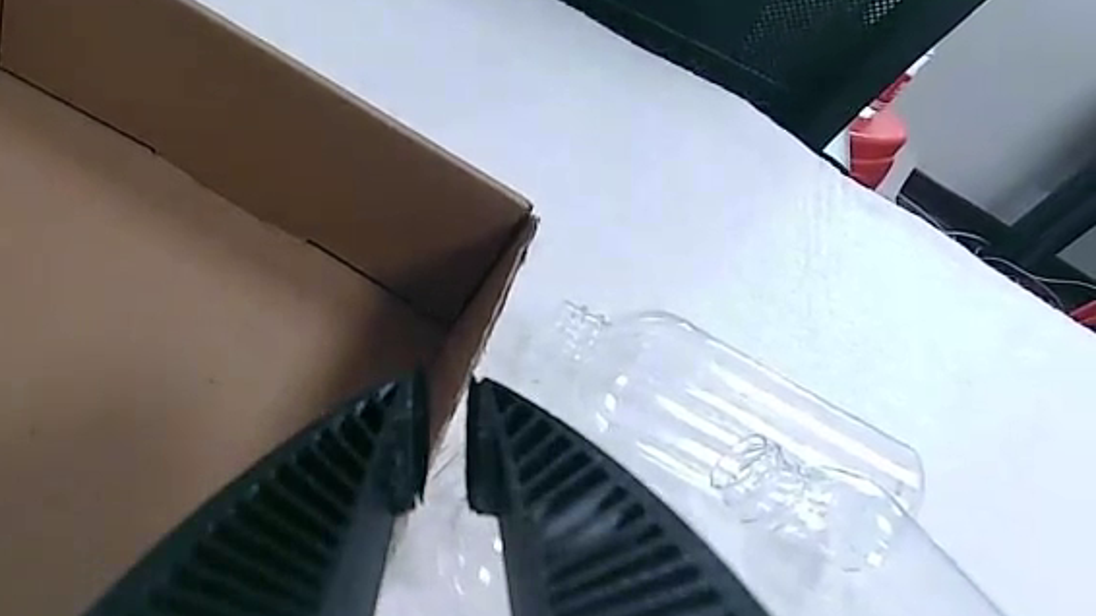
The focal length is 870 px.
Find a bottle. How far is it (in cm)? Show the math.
Position in the image: (796, 467)
Endpoints: (552, 331), (895, 522)
Size in pixels = √((895 − 552)² + (522 − 331)²) = 393 px
Physical size ≈ 13.8 cm
Distance from the camera = focal length × physical size / size in pixels = 870 × 13.8 / 393 = 30.5 cm
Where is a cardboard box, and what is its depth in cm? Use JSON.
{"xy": [142, 245], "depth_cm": 23.7}
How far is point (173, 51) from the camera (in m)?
0.231
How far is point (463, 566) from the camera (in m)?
0.224
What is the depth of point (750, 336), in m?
0.333
